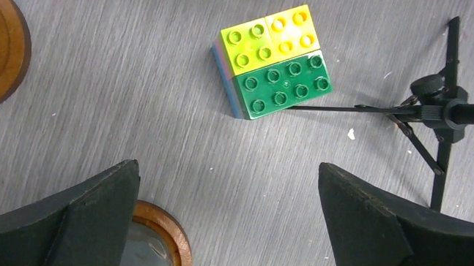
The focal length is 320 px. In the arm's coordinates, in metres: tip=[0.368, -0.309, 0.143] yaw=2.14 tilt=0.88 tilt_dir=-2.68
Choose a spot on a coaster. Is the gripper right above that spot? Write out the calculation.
Coaster: at (152, 215)
Spot straight below the gripper: (210, 150)
Error right in the picture: about -0.048 m
Error up in the picture: about -0.052 m
Picture right, in the arm's axes = (cos(yaw), sin(yaw)) = (cos(2.14), sin(2.14)) = (-0.539, 0.842)
Picture up, in the arm's axes = (-sin(yaw), cos(yaw)) = (-0.842, -0.539)
Move = error right * picture right + error up * picture up = -0.048 * (-0.539, 0.842) + (-0.052) * (-0.842, -0.539) = (0.070, -0.012) m
New position = tip + move = (0.368, -0.309) + (0.070, -0.012) = (0.438, -0.321) m
Distance to move = sqrt(0.070^2 + (-0.012)^2) = 0.071 m
Lined up (within 0.02 m)? 0.071 >= 0.02, so no
